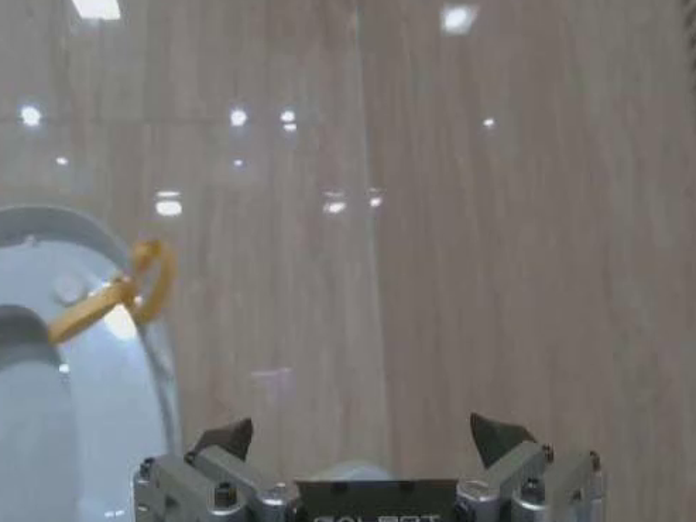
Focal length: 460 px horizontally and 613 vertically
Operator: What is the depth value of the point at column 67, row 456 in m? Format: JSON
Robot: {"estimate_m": 0.46}
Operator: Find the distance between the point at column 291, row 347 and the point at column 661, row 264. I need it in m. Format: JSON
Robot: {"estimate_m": 0.59}
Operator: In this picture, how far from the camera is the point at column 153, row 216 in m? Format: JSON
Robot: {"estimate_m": 0.80}
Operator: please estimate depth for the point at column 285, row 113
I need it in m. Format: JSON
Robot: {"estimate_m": 0.89}
